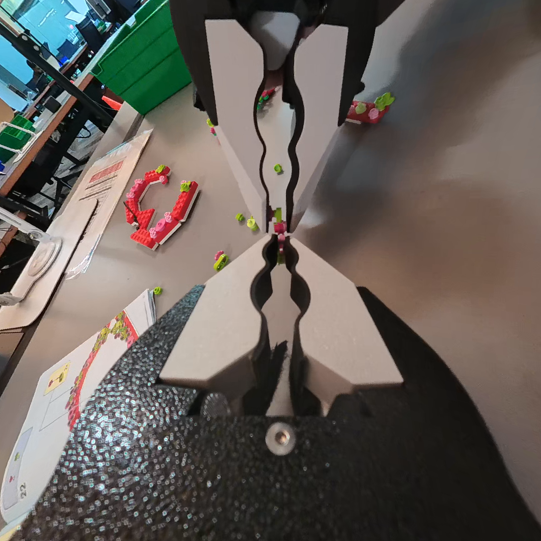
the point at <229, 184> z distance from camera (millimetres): 265
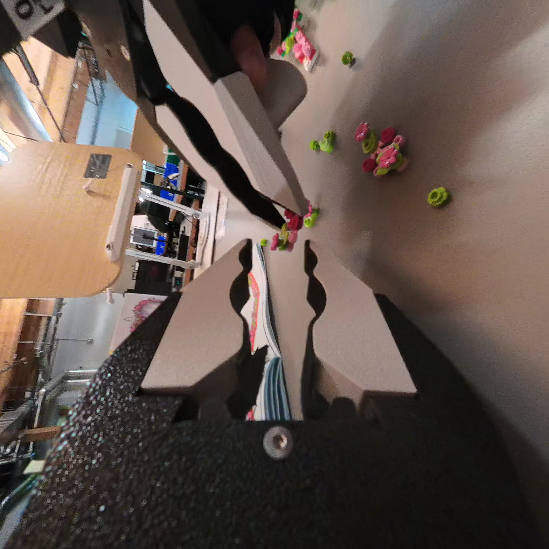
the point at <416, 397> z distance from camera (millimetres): 62
